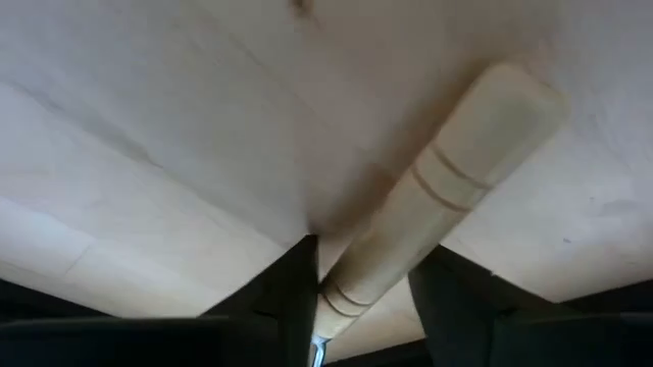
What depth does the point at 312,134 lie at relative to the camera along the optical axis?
0.08m

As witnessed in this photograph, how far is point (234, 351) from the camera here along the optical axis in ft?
0.13

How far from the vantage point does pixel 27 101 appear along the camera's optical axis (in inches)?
3.17

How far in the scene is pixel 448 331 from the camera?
7.6cm

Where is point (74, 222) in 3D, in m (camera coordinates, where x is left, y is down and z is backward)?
(0.089, 0.013, -0.115)

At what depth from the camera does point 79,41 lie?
0.07 metres

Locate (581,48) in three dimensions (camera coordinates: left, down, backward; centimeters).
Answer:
(-4.9, -2.7, -6.4)

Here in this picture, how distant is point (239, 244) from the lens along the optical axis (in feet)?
0.38

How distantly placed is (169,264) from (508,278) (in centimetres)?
13.0

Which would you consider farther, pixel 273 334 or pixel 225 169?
pixel 225 169

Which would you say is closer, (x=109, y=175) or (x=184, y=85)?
(x=184, y=85)

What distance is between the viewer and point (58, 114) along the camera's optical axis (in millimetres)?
83

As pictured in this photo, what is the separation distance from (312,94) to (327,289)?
0.06 metres

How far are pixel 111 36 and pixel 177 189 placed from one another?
45 mm

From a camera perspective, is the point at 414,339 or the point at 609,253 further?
the point at 414,339

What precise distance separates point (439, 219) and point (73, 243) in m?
0.13

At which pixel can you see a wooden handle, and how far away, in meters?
[439,199], 0.070 meters

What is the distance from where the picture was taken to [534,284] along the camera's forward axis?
0.12 metres
